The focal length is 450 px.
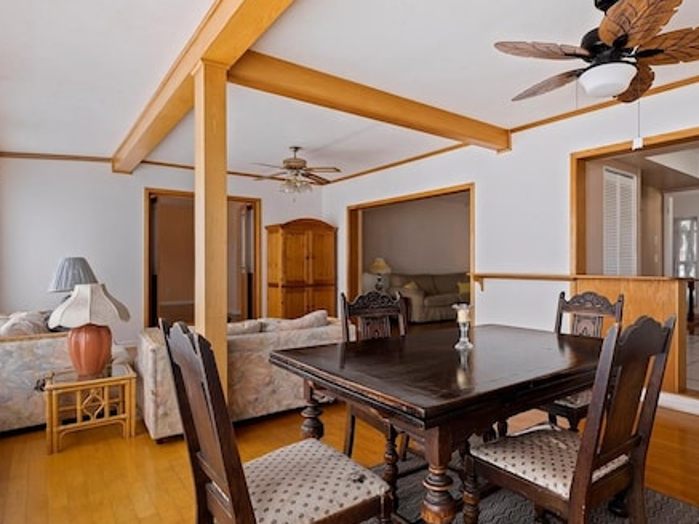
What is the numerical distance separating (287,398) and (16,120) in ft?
11.8

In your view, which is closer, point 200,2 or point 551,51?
point 551,51

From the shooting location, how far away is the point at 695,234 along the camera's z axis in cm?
674

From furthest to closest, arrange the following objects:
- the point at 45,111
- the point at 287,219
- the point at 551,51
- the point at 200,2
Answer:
the point at 287,219
the point at 45,111
the point at 200,2
the point at 551,51

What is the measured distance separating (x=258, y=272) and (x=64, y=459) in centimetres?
439

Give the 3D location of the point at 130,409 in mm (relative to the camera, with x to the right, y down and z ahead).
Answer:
(-1404, 968, 3219)

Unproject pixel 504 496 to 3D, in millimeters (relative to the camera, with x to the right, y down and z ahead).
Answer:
(766, 1145, 2145)

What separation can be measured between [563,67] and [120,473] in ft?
12.0

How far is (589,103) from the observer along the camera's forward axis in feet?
11.6

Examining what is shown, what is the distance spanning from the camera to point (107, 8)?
2.48 metres

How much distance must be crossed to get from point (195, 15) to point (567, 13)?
6.39ft

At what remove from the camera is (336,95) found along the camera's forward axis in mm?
3248

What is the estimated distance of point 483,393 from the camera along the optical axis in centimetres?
131

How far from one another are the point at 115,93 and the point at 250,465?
10.8 feet

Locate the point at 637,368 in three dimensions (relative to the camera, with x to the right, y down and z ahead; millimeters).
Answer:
(893, 330, 1299)

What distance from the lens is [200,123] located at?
2.82 meters

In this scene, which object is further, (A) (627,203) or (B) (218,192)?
(A) (627,203)

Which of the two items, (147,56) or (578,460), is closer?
(578,460)

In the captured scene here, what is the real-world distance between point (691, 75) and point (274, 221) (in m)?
5.66

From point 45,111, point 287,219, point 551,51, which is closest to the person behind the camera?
point 551,51

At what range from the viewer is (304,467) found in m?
1.50

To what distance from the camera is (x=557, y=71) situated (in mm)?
2931

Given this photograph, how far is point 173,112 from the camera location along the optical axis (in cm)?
372
